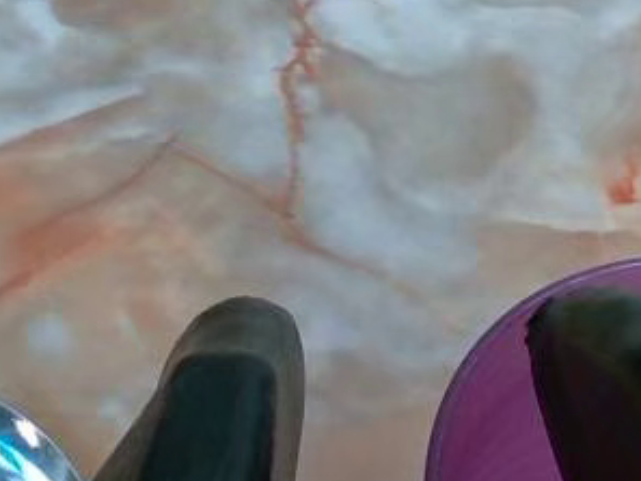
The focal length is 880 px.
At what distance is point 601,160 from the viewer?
24.9 cm

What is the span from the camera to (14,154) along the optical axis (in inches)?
9.61

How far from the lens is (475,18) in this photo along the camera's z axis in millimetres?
295

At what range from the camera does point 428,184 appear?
0.24 m

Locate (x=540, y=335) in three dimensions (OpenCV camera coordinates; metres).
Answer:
(0.027, 0.012, 0.105)

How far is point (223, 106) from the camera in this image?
0.26 metres

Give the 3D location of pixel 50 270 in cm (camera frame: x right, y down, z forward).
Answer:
(-6.7, 0.8, 21.5)

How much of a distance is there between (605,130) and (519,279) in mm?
67

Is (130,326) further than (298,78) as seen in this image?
No

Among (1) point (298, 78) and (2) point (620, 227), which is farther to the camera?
(1) point (298, 78)

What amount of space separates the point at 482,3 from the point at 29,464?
214 mm

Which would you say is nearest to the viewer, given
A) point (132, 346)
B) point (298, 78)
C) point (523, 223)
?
point (132, 346)

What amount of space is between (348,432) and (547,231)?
81 mm

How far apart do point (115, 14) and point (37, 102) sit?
0.158 feet

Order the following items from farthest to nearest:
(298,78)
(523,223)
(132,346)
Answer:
(298,78)
(523,223)
(132,346)

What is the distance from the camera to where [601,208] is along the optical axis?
23.6 centimetres

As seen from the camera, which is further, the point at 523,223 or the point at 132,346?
the point at 523,223

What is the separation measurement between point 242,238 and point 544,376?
0.430 ft

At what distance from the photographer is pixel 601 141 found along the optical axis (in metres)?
0.26

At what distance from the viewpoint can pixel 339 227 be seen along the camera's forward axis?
22.8cm

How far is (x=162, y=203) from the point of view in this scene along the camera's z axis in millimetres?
232

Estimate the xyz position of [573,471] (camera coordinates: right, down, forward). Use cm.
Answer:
(2.7, 2.5, 9.1)

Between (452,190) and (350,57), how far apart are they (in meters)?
0.06
